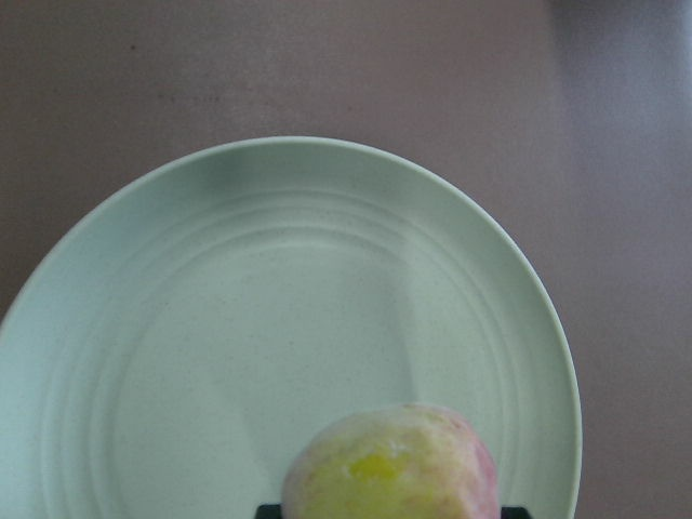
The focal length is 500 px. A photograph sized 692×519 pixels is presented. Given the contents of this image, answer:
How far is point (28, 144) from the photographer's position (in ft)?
0.670

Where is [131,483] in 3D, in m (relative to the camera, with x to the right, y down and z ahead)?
(-0.082, 0.085, 0.189)

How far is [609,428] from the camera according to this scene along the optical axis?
0.814ft

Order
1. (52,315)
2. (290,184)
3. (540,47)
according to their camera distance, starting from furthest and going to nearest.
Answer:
(540,47), (290,184), (52,315)

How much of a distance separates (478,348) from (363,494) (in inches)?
4.03

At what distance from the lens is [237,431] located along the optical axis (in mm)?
202

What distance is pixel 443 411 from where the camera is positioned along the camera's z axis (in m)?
0.221

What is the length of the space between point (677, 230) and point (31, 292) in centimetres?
31.0

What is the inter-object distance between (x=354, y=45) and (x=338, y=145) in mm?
72

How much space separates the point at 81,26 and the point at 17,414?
161mm

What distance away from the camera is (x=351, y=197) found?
0.719 ft

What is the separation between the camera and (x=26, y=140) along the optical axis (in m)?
0.204

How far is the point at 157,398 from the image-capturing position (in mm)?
196

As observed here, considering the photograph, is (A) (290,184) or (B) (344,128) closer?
(A) (290,184)

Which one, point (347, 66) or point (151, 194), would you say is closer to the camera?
point (151, 194)

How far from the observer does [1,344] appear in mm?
164

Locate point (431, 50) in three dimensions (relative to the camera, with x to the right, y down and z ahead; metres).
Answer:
(0.043, -0.107, 0.257)

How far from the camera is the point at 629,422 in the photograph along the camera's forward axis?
251 millimetres

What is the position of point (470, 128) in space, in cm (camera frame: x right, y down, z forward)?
(6.3, -6.6, 25.5)

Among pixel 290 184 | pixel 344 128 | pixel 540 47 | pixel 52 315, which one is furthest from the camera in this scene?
pixel 540 47

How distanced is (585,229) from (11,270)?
26.6 cm

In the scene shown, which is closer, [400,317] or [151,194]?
[151,194]
